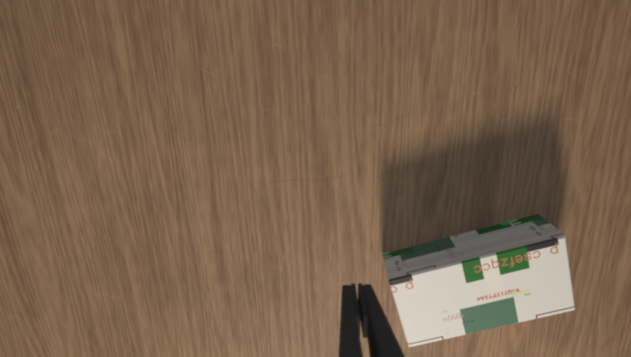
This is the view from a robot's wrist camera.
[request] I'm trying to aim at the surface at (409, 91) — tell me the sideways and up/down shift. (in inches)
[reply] 1.3 inches to the right / 2.1 inches up
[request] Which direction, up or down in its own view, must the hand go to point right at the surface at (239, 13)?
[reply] Up
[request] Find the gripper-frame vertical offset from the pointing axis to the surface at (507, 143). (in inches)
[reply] 1.1 inches up
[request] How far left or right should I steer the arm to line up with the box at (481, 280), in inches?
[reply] 2.8 inches to the right
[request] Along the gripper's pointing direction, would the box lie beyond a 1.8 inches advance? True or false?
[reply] True
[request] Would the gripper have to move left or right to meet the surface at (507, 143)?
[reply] Right
